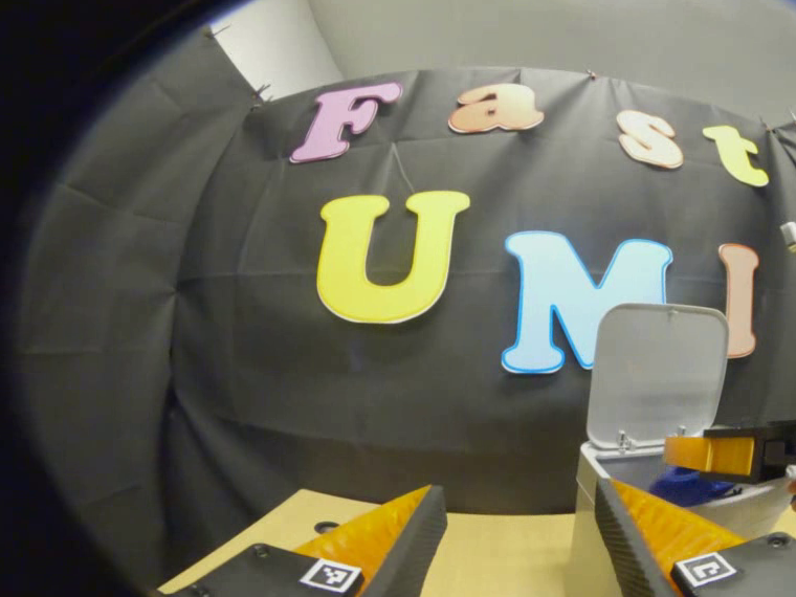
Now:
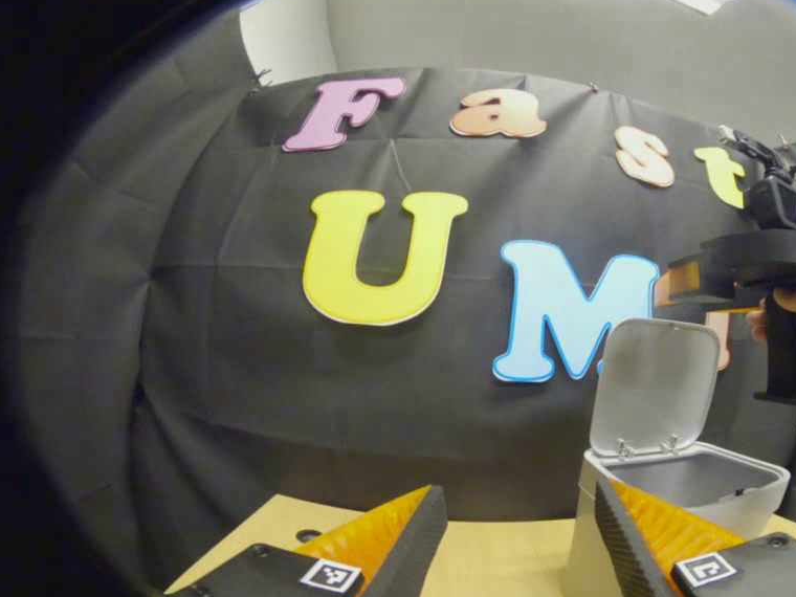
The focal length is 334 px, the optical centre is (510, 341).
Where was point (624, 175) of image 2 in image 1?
[629, 159]
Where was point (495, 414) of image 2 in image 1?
[507, 406]
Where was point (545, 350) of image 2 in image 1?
[554, 340]
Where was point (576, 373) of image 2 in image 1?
[587, 362]
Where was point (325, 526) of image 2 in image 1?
[344, 518]
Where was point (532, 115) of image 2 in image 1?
[529, 107]
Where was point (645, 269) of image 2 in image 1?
[658, 253]
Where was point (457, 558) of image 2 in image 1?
[465, 552]
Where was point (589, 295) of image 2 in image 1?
[598, 283]
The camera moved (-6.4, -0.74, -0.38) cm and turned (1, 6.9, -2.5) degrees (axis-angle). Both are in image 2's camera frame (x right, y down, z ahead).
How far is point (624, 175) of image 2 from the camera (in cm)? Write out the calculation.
In image 1: (629, 159)
Lens distortion: too large to triangulate
Estimated depth ≈ 80.8 cm
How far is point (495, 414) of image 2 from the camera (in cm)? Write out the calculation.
In image 1: (507, 406)
Lens distortion: too large to triangulate
Estimated depth ≈ 69.7 cm
